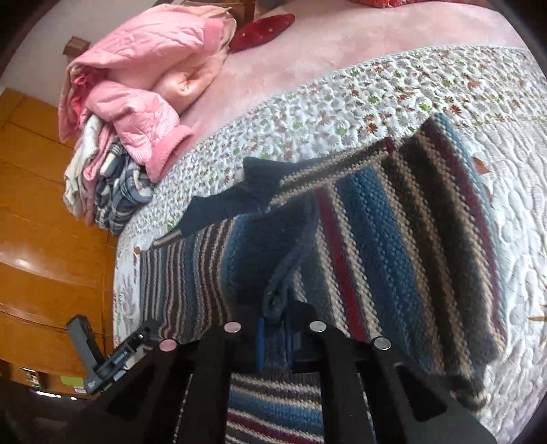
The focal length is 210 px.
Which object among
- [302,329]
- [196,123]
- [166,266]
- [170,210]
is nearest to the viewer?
[302,329]

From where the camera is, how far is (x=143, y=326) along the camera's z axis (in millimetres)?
259

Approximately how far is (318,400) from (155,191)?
0.549m

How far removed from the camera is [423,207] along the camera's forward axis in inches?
4.41

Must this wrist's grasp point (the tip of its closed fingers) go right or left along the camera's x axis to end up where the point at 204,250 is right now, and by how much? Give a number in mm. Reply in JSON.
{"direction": "left", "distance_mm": 82}

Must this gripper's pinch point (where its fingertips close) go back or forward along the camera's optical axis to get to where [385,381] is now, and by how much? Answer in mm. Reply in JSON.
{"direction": "back", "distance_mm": 83}

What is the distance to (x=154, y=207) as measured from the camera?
0.438 meters

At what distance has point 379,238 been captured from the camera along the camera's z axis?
13.5 centimetres

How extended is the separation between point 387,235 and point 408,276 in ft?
0.108

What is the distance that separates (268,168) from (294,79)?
198 mm

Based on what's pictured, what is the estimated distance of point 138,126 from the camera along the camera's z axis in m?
0.400

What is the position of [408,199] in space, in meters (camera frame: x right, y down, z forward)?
(0.093, -0.023, 0.123)

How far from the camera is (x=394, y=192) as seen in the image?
131 millimetres

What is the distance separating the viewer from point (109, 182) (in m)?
0.439

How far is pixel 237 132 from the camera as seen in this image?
310 millimetres

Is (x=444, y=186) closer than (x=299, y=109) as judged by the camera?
Yes

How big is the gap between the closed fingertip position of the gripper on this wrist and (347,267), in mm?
58

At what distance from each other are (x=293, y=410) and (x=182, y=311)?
0.190 m

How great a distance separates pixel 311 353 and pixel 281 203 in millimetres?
146

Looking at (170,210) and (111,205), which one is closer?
(170,210)

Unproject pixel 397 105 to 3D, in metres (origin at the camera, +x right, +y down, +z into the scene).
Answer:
(0.132, -0.136, 0.164)

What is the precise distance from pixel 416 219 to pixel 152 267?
403 millimetres

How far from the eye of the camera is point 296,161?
22.3 cm

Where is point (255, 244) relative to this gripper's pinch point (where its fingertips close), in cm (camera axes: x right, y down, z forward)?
(-1.8, -2.5, 6.3)

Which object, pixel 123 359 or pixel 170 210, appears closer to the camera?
pixel 123 359

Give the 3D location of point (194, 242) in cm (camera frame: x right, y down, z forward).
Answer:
(-10.4, 1.3, 26.0)

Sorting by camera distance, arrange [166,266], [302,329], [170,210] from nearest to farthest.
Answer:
[302,329] < [166,266] < [170,210]
